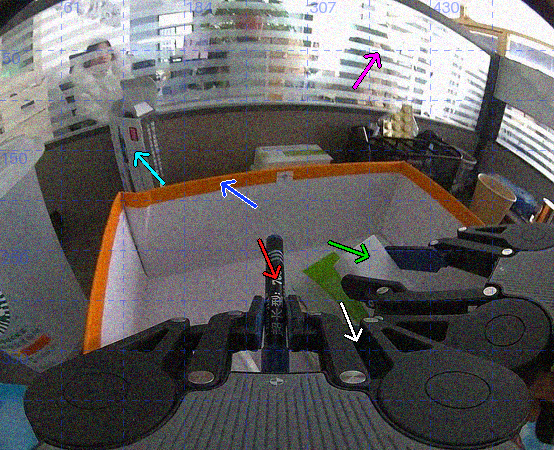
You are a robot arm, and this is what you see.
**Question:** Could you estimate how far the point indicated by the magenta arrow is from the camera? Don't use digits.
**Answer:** thirty centimetres

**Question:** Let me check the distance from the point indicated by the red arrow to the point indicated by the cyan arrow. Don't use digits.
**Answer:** twenty-one centimetres

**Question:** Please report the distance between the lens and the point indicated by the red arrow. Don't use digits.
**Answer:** fourteen centimetres

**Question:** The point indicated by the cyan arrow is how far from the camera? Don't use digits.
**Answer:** twenty-four centimetres

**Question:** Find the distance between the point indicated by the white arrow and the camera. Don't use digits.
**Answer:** eight centimetres

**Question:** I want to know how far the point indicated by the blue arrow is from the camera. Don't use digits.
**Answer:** twenty centimetres

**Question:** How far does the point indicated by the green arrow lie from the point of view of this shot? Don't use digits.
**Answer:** eighteen centimetres

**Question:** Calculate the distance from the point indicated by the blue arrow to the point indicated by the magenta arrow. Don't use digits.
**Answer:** thirty-two centimetres

